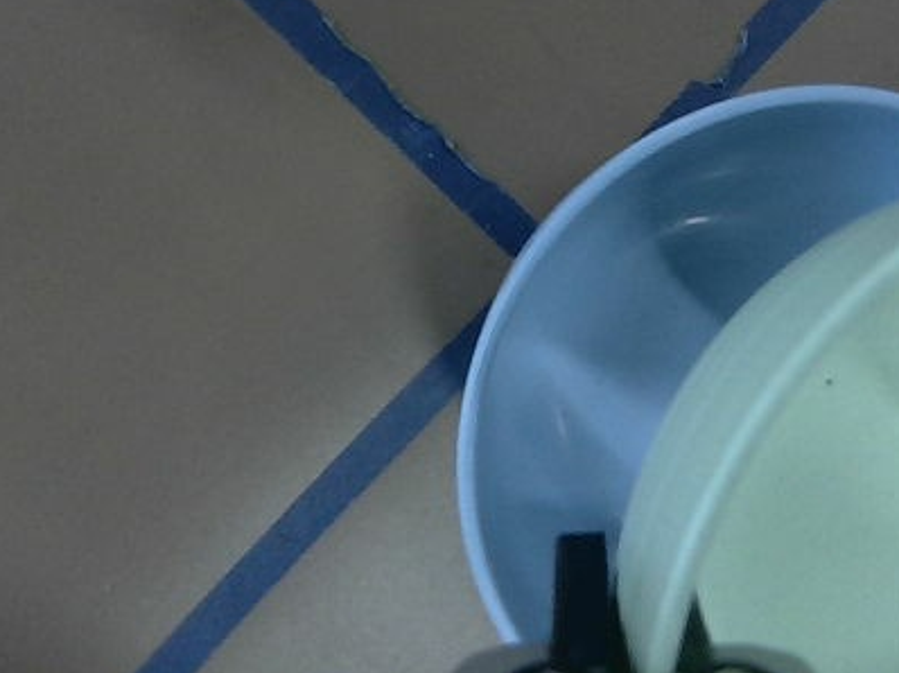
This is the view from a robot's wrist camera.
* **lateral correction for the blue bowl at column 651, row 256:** right
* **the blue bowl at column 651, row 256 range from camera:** 9.3 in
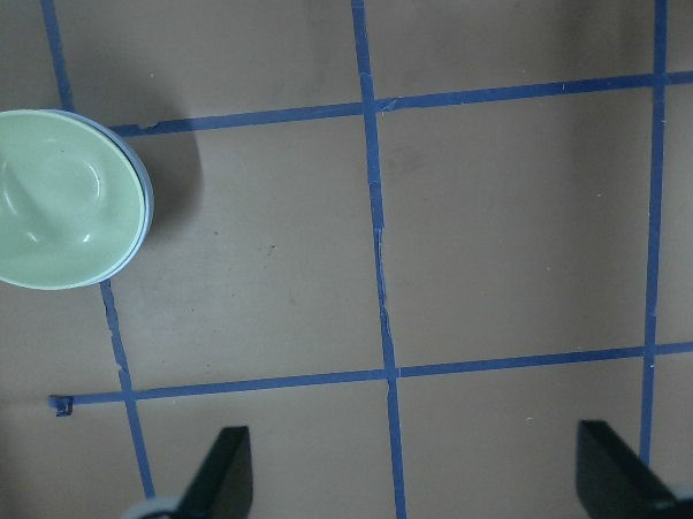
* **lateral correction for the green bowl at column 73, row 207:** left
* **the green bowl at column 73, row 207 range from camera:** 17.3 in
